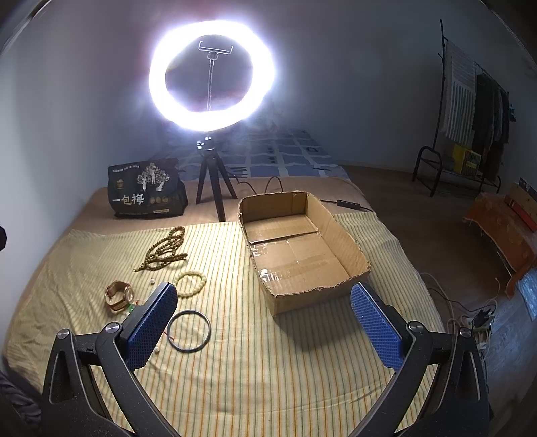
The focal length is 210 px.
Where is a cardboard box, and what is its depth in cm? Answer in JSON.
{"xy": [306, 260], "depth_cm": 37.8}
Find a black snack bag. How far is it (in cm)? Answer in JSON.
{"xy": [144, 188], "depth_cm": 47.6}
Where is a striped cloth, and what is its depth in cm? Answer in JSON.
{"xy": [302, 372], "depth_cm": 21.7}
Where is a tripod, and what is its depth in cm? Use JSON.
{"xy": [211, 161], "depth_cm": 46.1}
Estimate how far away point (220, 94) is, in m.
0.377
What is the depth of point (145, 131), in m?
0.955
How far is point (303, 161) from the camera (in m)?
0.894
